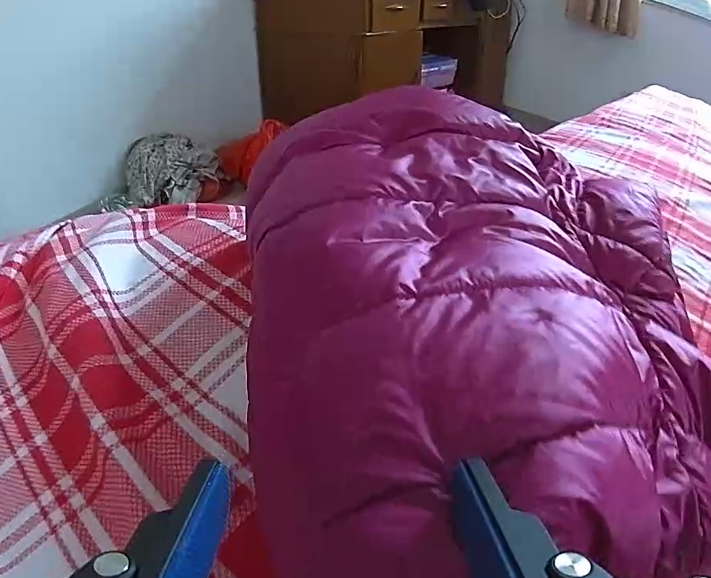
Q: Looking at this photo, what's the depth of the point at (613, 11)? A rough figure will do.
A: Approximately 166cm
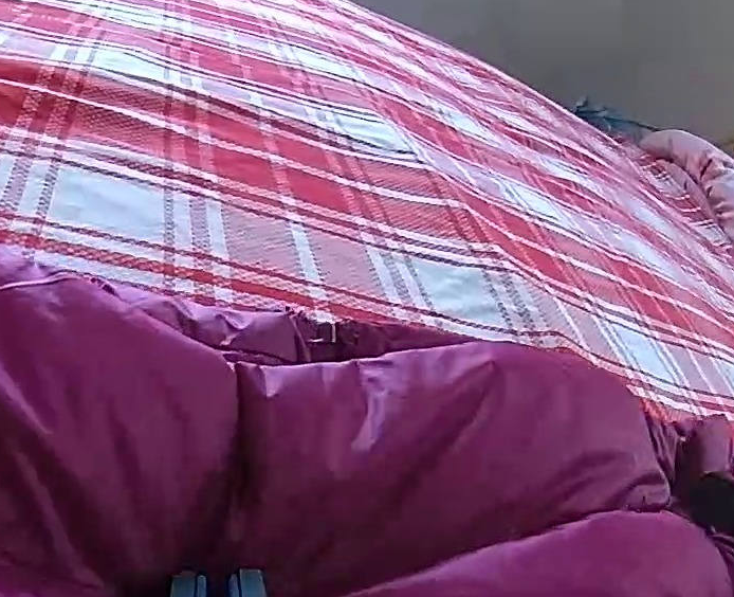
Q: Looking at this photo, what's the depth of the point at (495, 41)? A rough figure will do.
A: Approximately 201cm
